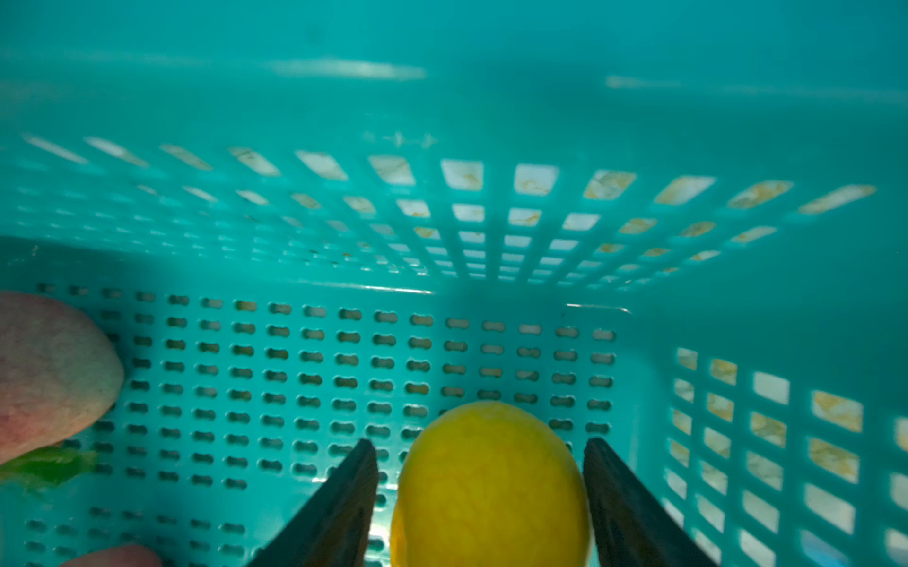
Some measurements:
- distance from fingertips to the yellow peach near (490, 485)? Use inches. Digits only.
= 0.9
